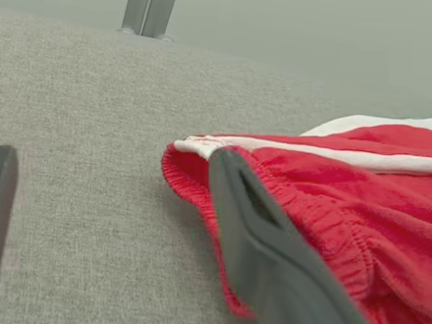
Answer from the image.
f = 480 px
camera-nearest of the point at column 52, row 113 and the point at column 109, row 289: point at column 109, row 289
the point at column 149, row 15 to the point at column 39, row 99 straight line (centimeters): 51
the point at column 206, row 299 depth value (centimeters): 22
sensor-to-point at column 415, row 274 distance (centimeters): 22
depth at the point at column 209, row 292 (centimeters): 23
depth reading for the point at column 39, row 99 (centimeters): 29
d(the point at column 109, row 289, the point at column 209, row 292) (centimeters): 5
